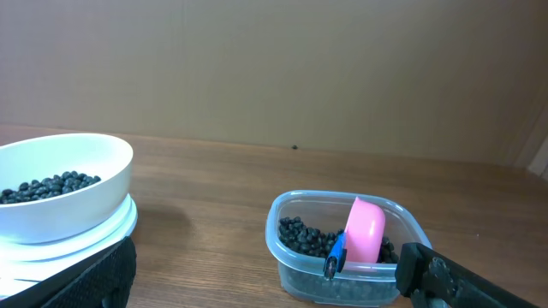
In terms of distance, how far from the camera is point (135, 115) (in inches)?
24.73

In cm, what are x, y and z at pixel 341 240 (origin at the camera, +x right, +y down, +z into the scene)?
(6.0, 7.5, 23.8)

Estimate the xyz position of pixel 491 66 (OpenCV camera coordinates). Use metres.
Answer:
(0.433, -0.171, 0.540)

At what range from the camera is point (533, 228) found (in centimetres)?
42.4

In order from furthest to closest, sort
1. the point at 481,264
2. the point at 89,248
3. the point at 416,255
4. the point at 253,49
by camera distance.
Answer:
the point at 253,49, the point at 481,264, the point at 89,248, the point at 416,255

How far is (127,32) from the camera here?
0.553 meters

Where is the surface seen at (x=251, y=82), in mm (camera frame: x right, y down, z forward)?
(-42, -148, 581)

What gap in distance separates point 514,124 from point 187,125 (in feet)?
2.323

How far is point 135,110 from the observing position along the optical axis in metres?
0.623

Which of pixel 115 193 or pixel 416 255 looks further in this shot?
pixel 115 193

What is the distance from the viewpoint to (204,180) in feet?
1.592

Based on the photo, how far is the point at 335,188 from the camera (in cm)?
49.1

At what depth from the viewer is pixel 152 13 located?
53.5 cm

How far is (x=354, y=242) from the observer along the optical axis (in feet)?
0.887

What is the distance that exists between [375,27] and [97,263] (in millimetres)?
577

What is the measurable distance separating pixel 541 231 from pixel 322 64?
45.0 centimetres

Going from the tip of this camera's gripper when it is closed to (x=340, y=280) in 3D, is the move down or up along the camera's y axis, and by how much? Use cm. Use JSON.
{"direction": "down", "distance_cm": 7.9}

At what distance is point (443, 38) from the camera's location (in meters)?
0.523

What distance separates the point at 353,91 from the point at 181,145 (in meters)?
0.385

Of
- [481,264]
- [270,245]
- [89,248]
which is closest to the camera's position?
[270,245]

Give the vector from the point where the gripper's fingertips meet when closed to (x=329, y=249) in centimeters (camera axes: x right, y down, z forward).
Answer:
(6.5, 7.3, 21.7)

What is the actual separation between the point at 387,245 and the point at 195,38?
496mm

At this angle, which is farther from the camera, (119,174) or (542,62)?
(542,62)

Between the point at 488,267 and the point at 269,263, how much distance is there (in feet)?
0.905

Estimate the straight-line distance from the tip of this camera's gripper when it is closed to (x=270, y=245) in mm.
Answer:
176

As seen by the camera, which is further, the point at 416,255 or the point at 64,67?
the point at 64,67

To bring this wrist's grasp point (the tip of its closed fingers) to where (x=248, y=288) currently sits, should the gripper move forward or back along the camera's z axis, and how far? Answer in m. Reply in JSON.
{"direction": "forward", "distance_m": 0.201}
